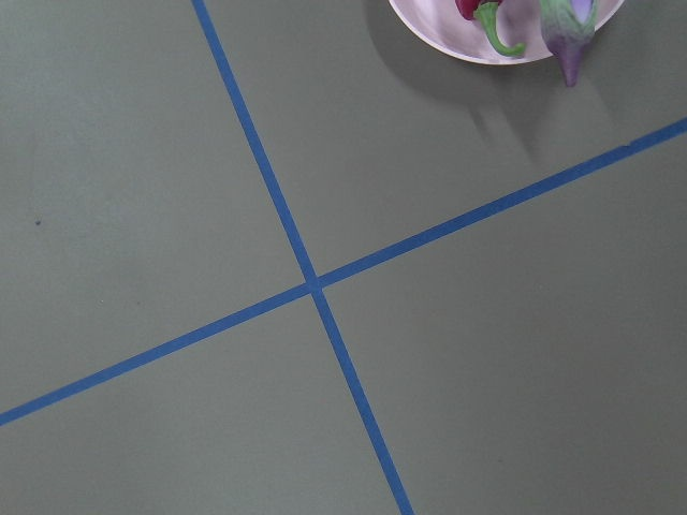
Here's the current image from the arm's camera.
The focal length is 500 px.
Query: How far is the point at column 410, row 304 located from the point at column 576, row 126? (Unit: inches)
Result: 7.5 inches
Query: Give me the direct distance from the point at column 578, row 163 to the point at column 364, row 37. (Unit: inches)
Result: 7.9 inches
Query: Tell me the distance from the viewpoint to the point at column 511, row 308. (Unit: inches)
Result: 15.5 inches
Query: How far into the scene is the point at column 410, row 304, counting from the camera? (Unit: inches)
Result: 16.0 inches
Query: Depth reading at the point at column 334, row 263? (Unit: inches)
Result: 16.4 inches
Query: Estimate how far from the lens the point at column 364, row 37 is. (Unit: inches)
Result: 16.4 inches
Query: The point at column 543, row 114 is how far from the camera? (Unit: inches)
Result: 15.5 inches
